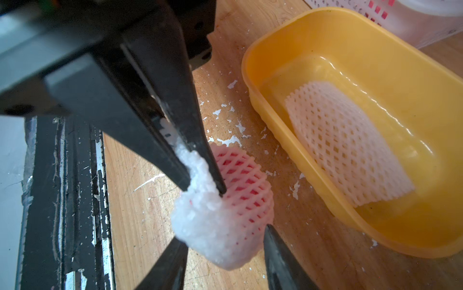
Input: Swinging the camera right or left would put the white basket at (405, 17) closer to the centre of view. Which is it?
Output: right
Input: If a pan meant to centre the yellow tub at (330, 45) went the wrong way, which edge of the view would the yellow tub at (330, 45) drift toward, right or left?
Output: right
